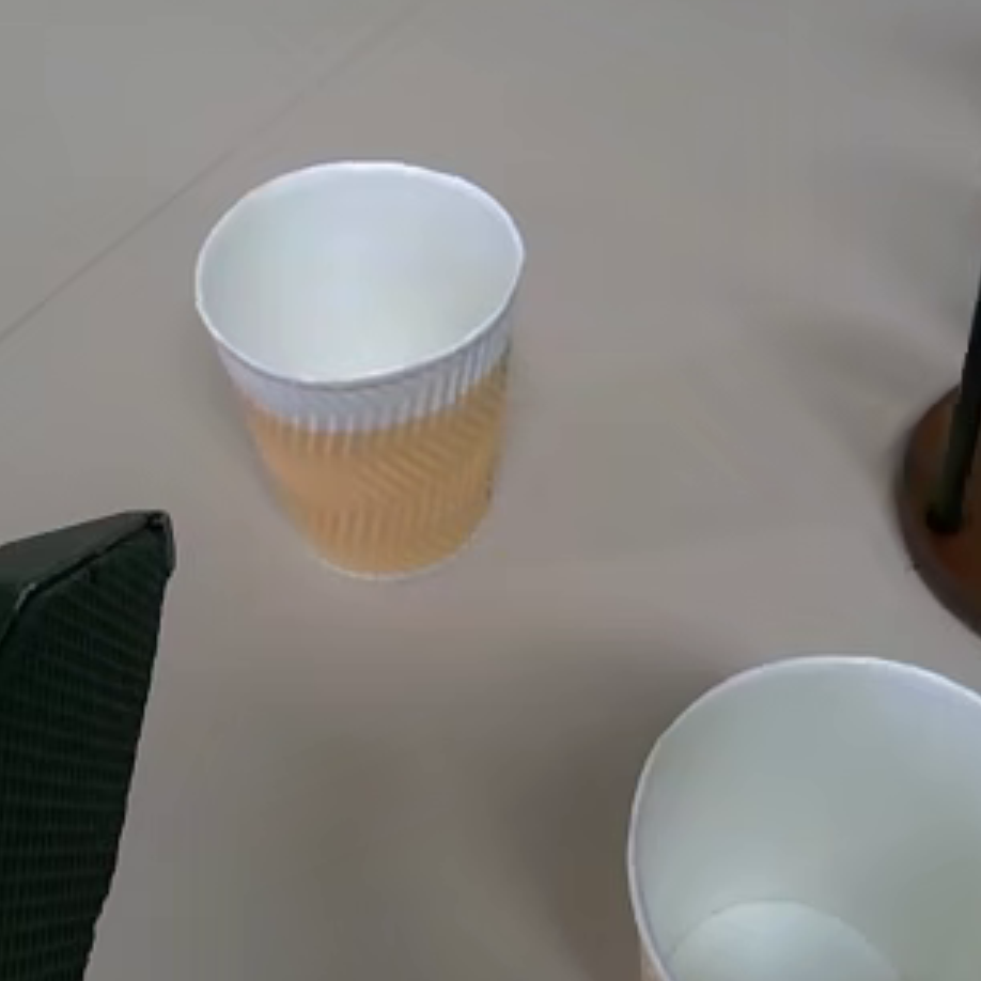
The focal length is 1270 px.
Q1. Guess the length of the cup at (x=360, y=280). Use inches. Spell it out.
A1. four inches

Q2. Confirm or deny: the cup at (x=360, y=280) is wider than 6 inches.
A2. no

